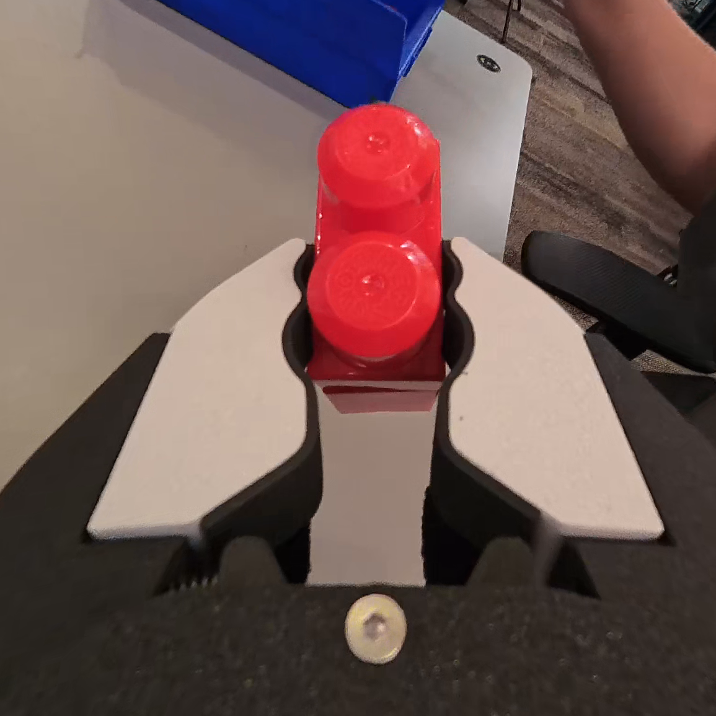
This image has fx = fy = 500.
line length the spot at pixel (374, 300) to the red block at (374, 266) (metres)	0.007
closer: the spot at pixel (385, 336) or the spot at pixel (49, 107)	spot at pixel (385, 336)
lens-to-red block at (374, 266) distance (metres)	0.097
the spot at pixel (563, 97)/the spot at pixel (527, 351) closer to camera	spot at pixel (527, 351)
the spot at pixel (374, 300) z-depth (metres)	0.096
